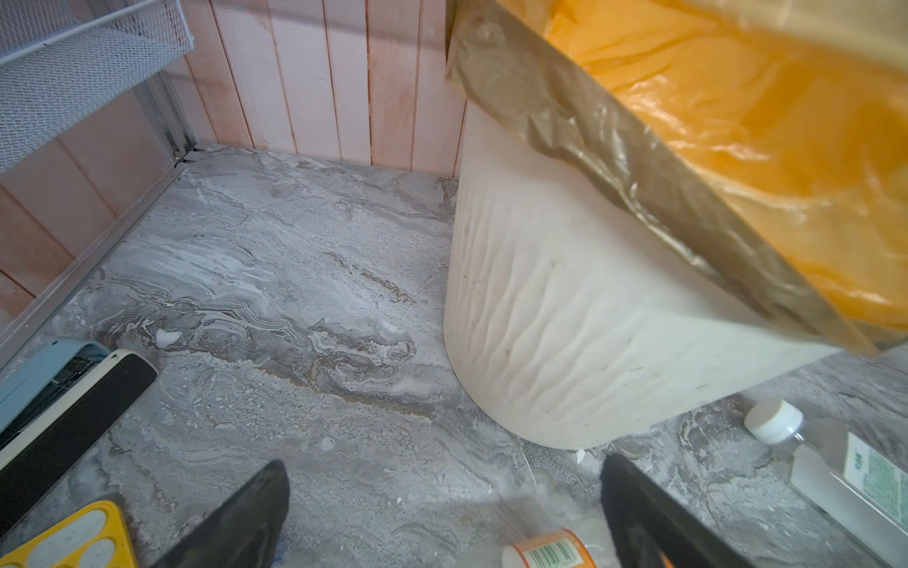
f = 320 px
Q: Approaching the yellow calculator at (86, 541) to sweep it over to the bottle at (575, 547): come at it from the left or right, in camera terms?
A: Left
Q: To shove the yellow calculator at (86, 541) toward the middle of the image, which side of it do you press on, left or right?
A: Left
